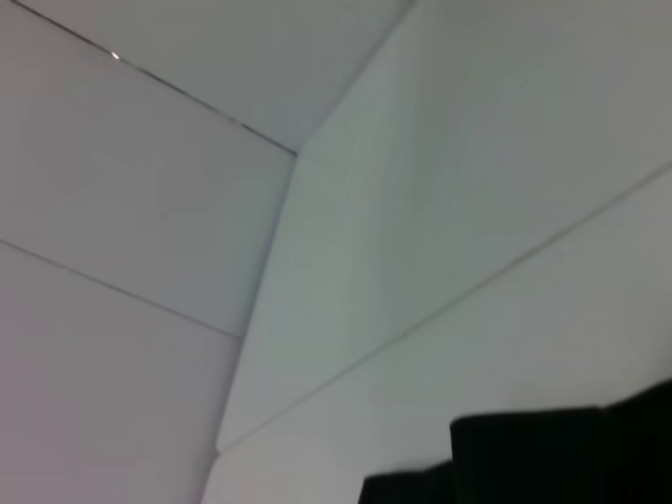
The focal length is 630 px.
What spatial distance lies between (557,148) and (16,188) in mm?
729

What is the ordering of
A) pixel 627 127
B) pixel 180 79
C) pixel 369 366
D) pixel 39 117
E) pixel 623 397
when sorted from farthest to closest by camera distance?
pixel 180 79
pixel 39 117
pixel 369 366
pixel 627 127
pixel 623 397

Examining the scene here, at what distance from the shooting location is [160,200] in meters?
0.985

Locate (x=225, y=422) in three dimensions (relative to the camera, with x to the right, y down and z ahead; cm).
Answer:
(-15.7, 22.6, 85.5)

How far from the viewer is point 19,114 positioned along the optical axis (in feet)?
3.025

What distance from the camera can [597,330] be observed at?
33.3cm

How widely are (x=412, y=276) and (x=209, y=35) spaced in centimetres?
63.9

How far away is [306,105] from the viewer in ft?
3.587

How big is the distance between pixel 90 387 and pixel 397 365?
47.5 cm

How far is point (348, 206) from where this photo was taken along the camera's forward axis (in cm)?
80.0

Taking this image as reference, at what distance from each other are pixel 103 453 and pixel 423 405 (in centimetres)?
49.9

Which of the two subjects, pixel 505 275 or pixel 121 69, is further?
pixel 121 69

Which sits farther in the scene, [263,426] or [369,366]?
[263,426]

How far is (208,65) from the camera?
104.9cm

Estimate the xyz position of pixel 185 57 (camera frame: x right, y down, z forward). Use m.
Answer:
(-0.255, -0.319, 1.040)

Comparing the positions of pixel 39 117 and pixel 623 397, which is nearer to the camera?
pixel 623 397

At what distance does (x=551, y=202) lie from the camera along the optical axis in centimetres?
41.9

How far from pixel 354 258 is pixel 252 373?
0.812 feet

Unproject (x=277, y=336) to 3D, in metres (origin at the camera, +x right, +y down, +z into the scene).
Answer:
(-0.083, 0.107, 0.818)

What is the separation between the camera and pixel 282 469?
61.4 cm

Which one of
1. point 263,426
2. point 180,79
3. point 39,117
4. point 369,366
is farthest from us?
point 180,79

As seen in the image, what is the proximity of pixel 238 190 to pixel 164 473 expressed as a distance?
0.471m

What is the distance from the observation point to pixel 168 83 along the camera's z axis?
1.085m
